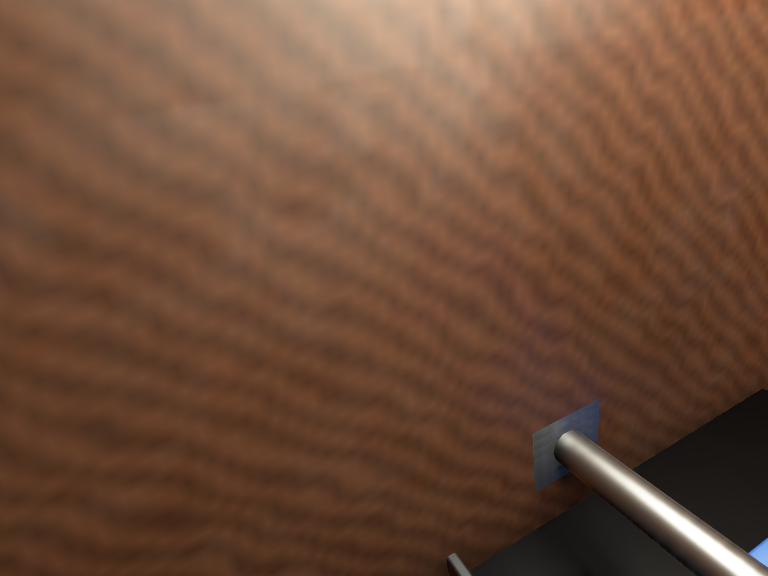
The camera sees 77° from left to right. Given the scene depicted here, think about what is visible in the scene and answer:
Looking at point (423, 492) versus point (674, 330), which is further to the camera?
point (674, 330)

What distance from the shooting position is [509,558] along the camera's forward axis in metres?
0.291

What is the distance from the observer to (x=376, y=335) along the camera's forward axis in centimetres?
20.6

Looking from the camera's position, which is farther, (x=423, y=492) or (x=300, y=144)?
(x=423, y=492)

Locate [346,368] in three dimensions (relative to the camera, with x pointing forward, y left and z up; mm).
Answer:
(205, 16, -34)

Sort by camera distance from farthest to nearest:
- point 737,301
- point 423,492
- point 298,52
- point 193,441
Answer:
point 737,301 > point 423,492 > point 193,441 > point 298,52

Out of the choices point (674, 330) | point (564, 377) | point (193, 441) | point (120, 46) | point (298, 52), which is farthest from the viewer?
point (674, 330)

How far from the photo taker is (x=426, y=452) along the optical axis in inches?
9.50

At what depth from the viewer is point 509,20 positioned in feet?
0.617

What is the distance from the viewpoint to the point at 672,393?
0.328m

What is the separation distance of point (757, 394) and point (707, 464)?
0.098m

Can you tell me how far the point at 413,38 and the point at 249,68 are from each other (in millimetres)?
61

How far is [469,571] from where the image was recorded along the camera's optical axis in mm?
266

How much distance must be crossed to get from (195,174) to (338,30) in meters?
0.068

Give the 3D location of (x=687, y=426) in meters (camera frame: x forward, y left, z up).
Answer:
(0.351, -0.223, -0.102)

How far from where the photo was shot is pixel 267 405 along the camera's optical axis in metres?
0.194

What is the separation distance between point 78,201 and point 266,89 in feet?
0.222

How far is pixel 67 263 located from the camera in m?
0.148

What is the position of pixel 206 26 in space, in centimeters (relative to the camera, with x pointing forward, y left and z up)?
(14.5, 5.4, 7.9)

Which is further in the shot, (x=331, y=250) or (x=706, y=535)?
(x=706, y=535)

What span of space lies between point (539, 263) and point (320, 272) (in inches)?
4.44

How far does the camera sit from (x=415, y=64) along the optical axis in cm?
17.7

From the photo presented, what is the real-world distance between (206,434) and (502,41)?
193mm
